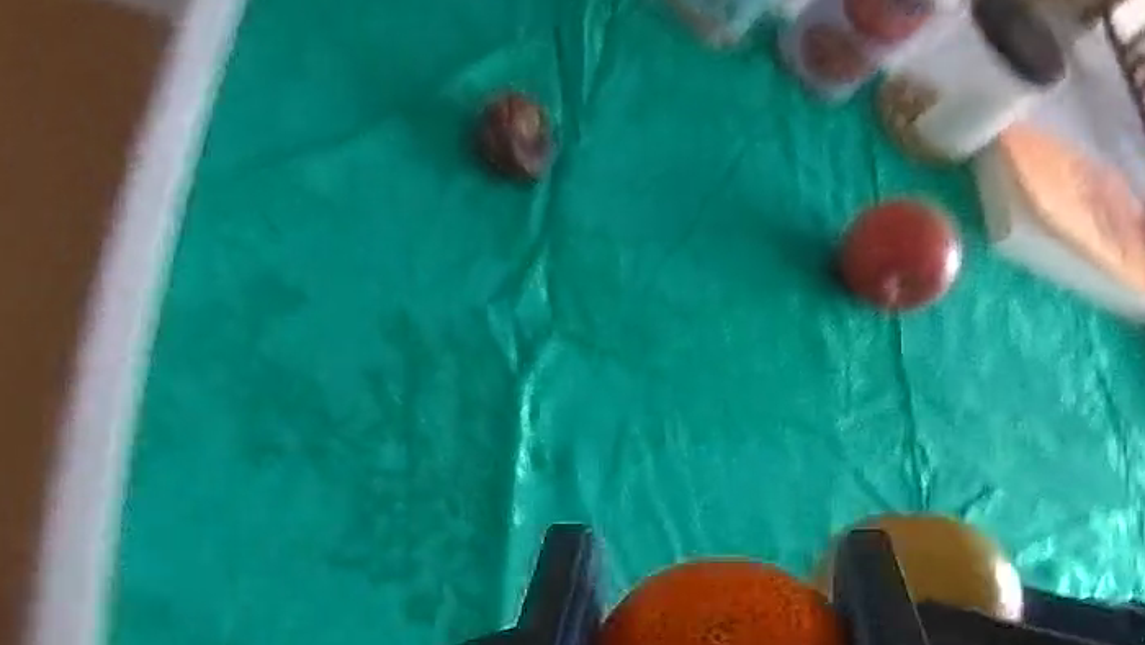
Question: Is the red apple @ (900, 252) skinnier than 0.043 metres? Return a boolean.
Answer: false

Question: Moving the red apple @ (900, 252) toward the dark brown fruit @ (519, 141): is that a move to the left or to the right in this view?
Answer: left

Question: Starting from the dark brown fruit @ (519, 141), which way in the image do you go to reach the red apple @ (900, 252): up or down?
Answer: down

